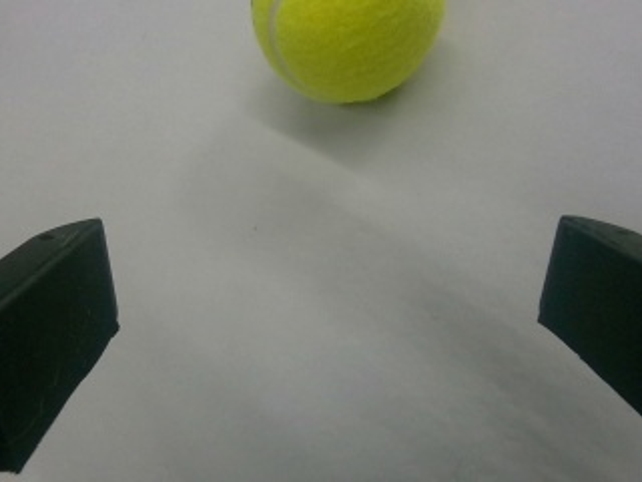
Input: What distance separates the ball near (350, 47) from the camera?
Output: 13.2 cm
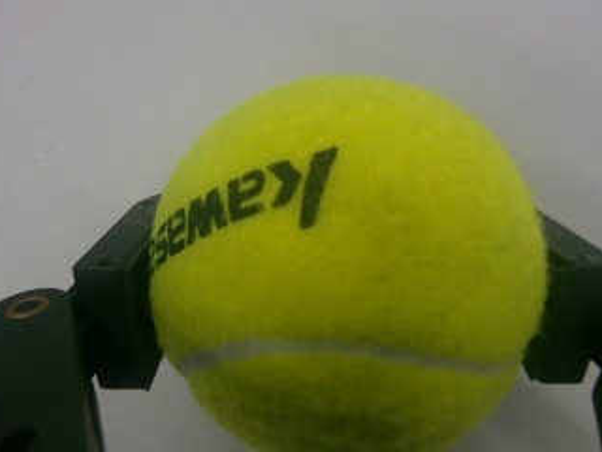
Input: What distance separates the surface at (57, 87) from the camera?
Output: 15.9 cm
